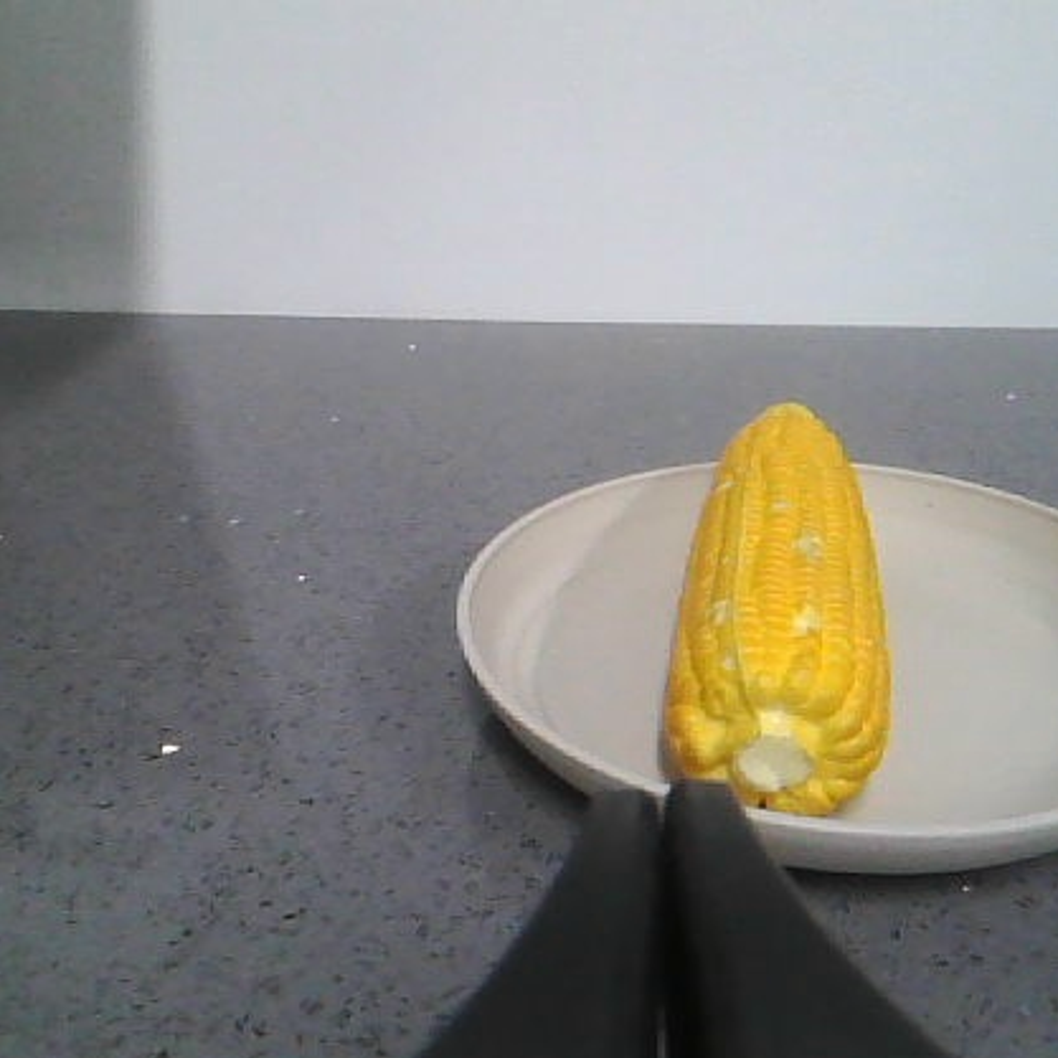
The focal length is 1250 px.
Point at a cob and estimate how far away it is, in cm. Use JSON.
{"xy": [777, 671], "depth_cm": 26.6}
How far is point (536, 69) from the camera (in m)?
0.607
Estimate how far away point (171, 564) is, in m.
0.394
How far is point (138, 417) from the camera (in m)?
0.513
